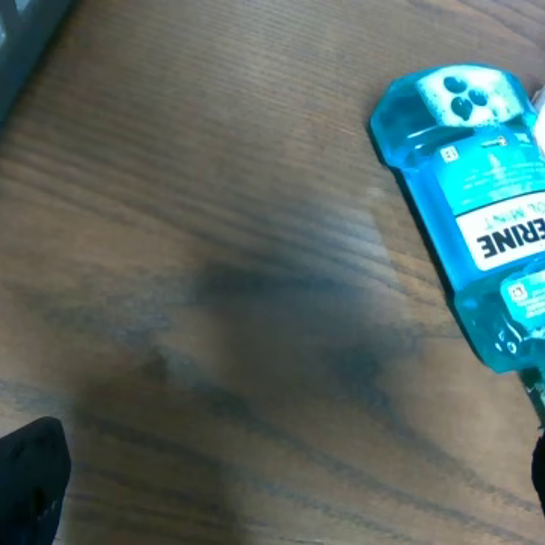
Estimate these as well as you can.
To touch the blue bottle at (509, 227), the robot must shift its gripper 86 mm right, 2 mm up and 115 mm forward.
